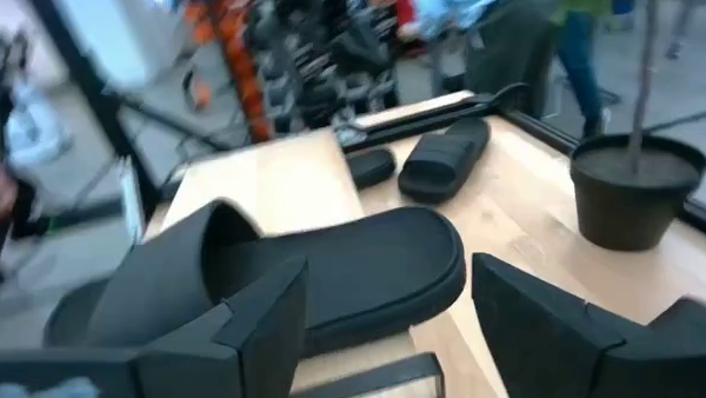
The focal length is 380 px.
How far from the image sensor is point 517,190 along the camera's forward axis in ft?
1.81

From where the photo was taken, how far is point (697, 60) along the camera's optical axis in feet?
9.62

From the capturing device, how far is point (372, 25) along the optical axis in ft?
1.79

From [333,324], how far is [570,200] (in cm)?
44.0

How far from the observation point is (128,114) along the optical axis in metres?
0.68

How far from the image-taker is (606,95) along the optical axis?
264.1 centimetres

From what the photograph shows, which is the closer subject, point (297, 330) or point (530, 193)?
point (297, 330)

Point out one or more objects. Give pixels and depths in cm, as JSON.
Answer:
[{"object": "slide", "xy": [368, 259], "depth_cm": 22.4}]

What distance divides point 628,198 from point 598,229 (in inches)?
2.26

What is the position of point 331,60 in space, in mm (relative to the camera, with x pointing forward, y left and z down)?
(537, 31, -195)

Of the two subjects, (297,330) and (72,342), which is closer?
(297,330)

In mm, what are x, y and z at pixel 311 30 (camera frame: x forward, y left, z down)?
(546, 60, -242)

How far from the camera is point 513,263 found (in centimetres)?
43.3

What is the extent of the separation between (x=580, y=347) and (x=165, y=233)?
0.737ft

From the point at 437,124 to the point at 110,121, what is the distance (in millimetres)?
606

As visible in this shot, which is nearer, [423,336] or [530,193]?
[423,336]

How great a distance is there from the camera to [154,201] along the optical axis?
735 millimetres

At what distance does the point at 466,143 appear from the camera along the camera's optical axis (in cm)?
60.2
